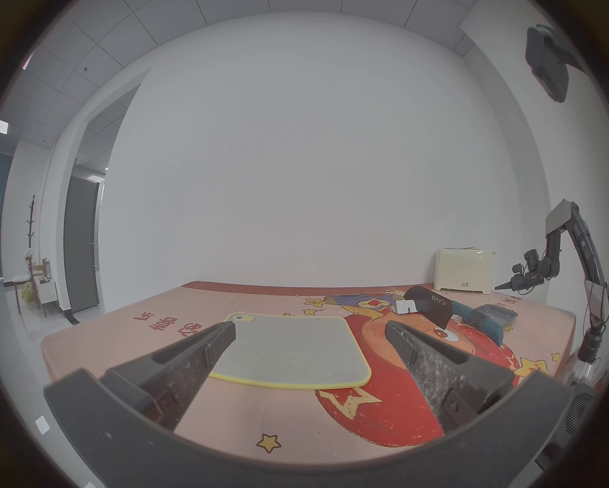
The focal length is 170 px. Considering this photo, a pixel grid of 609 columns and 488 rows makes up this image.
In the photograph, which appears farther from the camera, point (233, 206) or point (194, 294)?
point (233, 206)

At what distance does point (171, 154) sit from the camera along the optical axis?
1.967 feet

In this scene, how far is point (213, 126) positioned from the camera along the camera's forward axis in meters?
0.60

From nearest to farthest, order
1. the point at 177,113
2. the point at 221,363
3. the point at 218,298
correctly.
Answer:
the point at 221,363
the point at 218,298
the point at 177,113

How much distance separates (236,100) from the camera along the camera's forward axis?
1.972 feet

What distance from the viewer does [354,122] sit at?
611 mm

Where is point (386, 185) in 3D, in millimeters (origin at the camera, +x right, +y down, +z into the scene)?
(330, -239, 621)

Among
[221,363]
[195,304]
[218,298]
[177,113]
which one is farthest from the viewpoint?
[177,113]

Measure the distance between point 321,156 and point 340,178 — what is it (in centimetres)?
11.7

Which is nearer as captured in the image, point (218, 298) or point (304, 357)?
point (304, 357)

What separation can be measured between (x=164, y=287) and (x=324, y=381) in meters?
0.82

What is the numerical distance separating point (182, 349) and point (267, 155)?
0.69 metres

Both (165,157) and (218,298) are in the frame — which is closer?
(218,298)

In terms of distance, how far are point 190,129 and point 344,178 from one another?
30.42 inches

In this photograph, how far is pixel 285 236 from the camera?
61.8cm

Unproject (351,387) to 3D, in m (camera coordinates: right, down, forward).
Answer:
(0.055, 0.174, 0.157)

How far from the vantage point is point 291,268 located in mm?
620

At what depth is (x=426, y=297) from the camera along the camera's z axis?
0.33m

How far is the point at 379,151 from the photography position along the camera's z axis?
61.6cm

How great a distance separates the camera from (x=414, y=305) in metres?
0.36

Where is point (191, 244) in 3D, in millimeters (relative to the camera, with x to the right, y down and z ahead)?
(-480, 2, 610)

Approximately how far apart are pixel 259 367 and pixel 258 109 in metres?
0.89

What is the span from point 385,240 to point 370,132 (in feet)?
1.55
